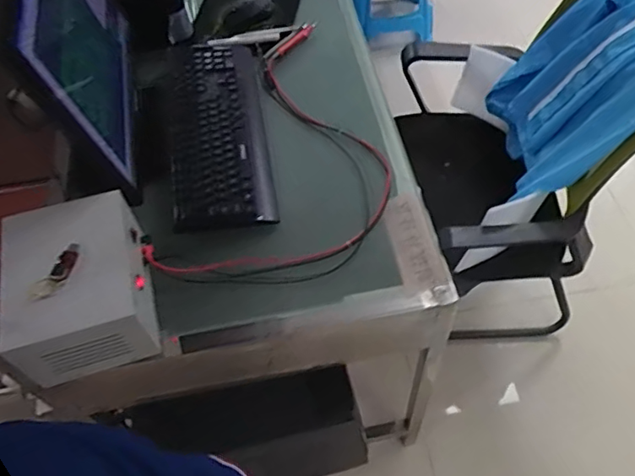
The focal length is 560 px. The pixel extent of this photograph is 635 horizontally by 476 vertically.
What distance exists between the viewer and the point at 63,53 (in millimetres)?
1097

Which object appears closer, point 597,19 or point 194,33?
point 597,19

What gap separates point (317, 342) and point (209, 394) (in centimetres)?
20.8

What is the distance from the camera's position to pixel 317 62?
3.441 ft

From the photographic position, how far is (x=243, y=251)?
831mm

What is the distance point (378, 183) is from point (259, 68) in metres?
0.344

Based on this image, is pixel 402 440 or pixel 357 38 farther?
pixel 402 440

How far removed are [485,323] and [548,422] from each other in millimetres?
451

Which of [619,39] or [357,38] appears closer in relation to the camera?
[619,39]

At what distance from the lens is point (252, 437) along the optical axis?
901 millimetres

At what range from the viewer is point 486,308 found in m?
1.525

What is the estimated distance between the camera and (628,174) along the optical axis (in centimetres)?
197.2

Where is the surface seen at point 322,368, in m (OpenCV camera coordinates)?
(0.010, 0.215, 0.922)

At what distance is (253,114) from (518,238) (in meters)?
0.525

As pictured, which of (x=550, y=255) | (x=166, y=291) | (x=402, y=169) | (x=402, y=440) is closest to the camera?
(x=166, y=291)

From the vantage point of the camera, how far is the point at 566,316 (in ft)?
4.673

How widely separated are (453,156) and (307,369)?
69.8 cm

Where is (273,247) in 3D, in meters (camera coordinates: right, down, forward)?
(-0.065, 0.014, 0.838)

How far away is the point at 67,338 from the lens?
2.170 ft

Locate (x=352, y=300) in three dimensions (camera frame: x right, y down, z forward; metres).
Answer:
(0.050, 0.090, 0.794)

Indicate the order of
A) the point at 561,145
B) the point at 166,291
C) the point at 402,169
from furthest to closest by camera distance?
1. the point at 561,145
2. the point at 402,169
3. the point at 166,291

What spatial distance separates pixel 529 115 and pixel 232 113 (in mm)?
616

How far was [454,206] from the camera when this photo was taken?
125.0 cm
